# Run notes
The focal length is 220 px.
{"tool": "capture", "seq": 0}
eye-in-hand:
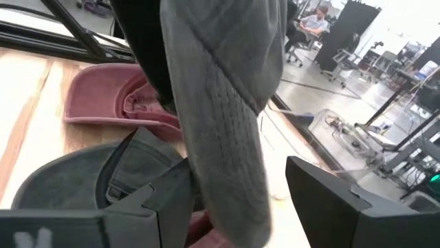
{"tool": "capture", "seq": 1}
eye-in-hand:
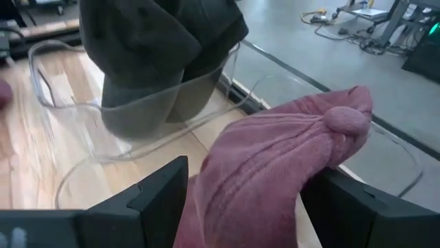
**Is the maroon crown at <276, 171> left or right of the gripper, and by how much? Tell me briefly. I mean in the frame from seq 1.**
Just about 1.1 cm right.

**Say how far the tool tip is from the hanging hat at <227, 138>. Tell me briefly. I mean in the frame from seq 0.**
2.7 cm, roughly.

